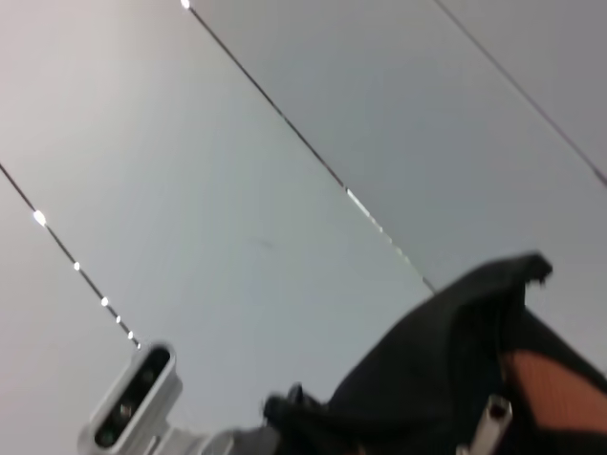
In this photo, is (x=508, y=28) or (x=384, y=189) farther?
(x=384, y=189)

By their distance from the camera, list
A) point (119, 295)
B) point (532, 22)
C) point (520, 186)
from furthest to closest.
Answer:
point (119, 295) → point (520, 186) → point (532, 22)

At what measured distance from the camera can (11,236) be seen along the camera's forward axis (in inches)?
33.01

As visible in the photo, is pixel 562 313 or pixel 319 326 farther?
pixel 319 326

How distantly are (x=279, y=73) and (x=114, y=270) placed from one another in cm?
39.7

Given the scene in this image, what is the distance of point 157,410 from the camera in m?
0.39

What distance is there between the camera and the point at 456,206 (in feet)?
2.68

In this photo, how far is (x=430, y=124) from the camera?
769 millimetres

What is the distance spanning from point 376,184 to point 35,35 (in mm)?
576

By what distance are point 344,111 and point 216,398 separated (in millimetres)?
463

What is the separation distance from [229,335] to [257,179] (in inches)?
9.99

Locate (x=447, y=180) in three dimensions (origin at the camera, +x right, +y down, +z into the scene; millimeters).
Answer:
(200, -65, 801)

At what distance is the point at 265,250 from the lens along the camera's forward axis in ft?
2.99

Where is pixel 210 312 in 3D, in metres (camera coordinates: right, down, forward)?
(-0.139, 0.127, 0.869)

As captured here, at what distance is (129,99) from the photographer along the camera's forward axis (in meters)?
0.92

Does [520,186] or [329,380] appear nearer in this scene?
[520,186]

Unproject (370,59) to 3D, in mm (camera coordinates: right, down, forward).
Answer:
(90, -226, 781)

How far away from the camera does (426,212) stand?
2.840ft

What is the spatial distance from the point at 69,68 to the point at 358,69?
1.487ft

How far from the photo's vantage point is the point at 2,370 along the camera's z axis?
31.23 inches

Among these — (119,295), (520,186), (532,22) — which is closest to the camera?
(532,22)

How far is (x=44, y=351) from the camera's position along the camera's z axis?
0.81m

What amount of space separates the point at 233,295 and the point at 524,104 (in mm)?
487
